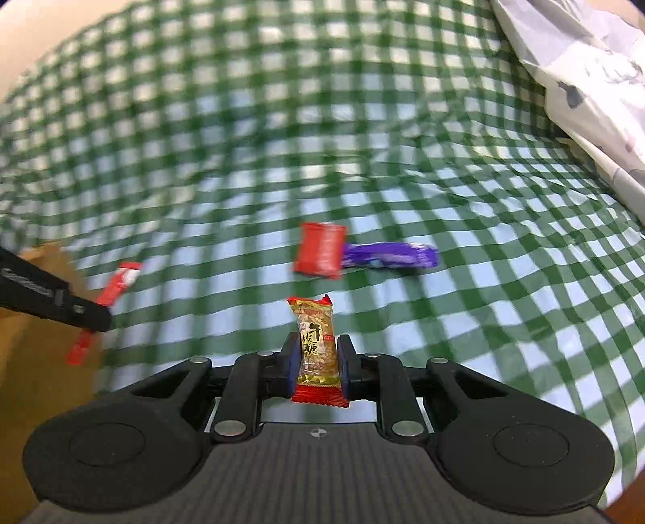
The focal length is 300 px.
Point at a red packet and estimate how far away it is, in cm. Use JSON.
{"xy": [323, 241], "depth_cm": 36.2}
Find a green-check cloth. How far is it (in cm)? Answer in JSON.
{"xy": [177, 139], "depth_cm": 46.6}
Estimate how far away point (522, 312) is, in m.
0.26
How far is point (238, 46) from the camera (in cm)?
40.6
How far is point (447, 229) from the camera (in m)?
0.36
